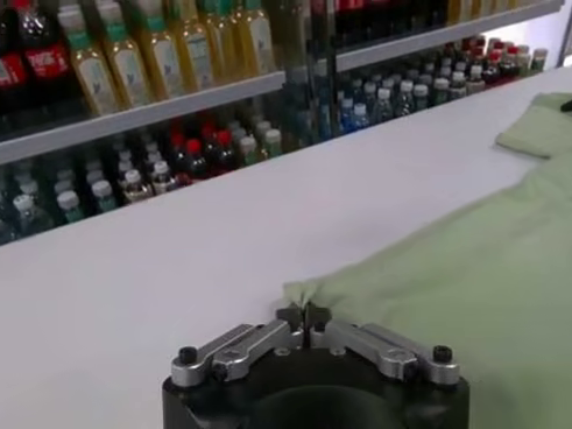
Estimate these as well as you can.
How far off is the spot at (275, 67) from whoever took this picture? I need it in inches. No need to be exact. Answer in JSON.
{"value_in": 36}

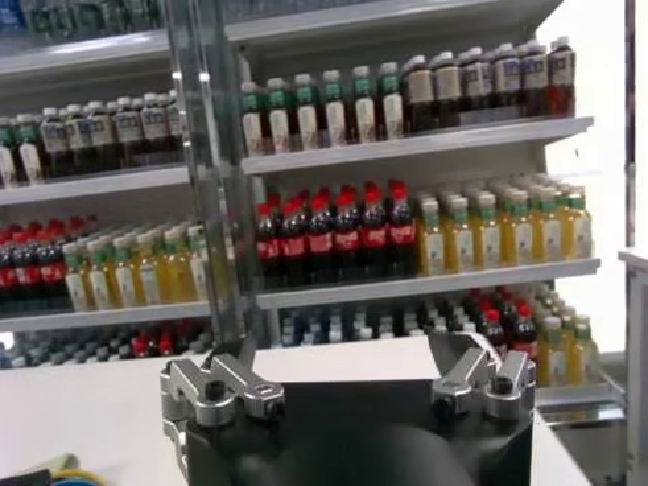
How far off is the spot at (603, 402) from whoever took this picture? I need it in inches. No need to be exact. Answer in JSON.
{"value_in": 43}

